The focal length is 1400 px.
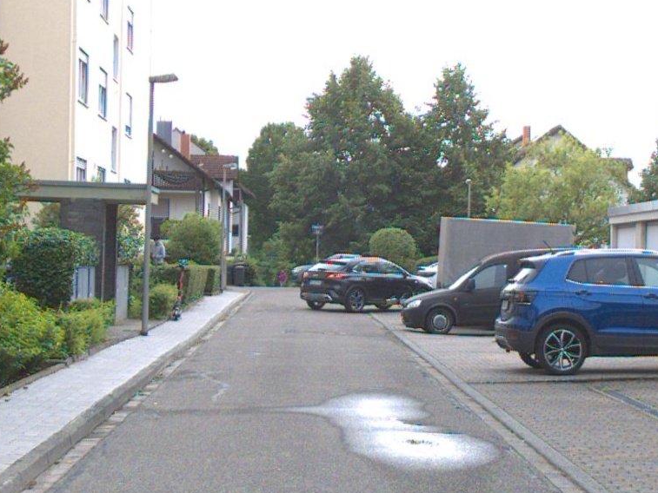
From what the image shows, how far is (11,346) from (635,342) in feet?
27.4

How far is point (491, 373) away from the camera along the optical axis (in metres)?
18.4

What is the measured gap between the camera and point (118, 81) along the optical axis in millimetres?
45415

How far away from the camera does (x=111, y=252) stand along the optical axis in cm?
2740

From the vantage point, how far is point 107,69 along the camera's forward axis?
1672 inches

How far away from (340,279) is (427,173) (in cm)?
3336

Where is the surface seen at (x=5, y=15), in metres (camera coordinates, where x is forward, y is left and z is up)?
(35.37, 8.16, 5.57)

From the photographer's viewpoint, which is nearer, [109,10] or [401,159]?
[109,10]

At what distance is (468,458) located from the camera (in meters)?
10.8

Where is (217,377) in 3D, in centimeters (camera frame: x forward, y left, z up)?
(1774, 141, -159)

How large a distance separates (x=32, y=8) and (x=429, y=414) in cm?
2443

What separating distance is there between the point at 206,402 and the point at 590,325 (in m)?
5.87

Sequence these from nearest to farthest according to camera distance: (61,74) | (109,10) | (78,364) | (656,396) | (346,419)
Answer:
(346,419) → (656,396) → (78,364) → (61,74) → (109,10)

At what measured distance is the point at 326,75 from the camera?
71.8 metres

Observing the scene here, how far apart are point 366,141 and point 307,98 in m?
4.31

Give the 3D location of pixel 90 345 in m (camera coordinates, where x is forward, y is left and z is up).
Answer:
(19.90, 3.38, -1.35)

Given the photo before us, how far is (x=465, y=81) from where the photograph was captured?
72917 millimetres

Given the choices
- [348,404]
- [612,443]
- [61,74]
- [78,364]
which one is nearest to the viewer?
[612,443]

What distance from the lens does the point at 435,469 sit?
10153 millimetres

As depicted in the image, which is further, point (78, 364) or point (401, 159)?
point (401, 159)

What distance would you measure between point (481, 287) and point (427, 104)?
4388 centimetres

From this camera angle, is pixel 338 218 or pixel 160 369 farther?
pixel 338 218

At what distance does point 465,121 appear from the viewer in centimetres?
7144
